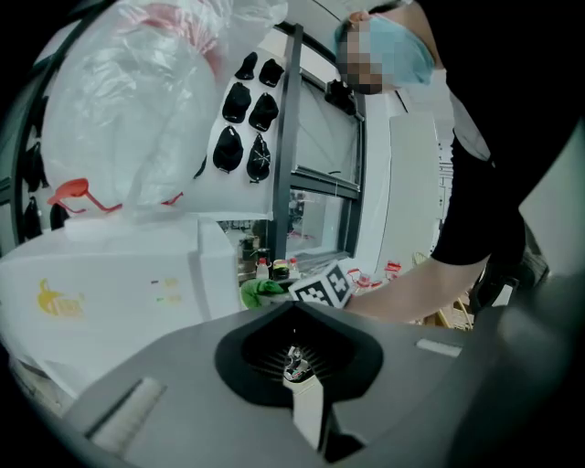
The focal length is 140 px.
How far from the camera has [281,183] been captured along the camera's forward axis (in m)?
0.732

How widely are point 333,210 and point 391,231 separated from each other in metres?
0.565

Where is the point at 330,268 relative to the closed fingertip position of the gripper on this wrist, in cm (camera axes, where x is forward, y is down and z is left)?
(10.4, 0.4, -5.5)

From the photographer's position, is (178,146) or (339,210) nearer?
(178,146)

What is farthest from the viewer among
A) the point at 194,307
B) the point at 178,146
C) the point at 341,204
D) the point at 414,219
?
the point at 341,204

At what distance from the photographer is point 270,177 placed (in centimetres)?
77.1

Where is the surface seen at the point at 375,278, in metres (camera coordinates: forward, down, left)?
(0.744, 0.278, -0.511)

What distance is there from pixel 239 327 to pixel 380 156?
1.525 metres

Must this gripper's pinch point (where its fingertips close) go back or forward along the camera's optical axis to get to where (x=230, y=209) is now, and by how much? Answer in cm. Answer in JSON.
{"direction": "forward", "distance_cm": 59.6}

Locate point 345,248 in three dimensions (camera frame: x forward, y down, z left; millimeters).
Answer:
(1412, 163, -582)

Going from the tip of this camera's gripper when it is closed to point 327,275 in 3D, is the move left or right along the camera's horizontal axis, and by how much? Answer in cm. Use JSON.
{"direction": "right", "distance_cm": 4.8}

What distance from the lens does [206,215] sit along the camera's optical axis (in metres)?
0.635

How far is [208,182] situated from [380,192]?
1331 millimetres

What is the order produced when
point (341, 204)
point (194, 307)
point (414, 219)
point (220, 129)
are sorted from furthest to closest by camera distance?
point (341, 204) → point (414, 219) → point (220, 129) → point (194, 307)

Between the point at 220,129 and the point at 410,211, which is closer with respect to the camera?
the point at 220,129

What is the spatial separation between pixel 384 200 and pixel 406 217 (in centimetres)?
24.3

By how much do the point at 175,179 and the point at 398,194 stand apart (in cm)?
138.2

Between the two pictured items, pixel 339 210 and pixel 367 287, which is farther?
pixel 339 210

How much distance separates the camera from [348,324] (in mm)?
68

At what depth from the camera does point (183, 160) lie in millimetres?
127

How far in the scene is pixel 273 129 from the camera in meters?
0.705

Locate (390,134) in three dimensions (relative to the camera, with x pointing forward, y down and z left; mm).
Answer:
(946, -910, -916)

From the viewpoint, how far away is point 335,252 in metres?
1.340

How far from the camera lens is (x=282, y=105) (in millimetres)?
649

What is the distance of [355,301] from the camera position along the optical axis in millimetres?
209

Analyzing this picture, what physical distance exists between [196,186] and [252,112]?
518 mm

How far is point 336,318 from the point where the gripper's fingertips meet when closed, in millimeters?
40
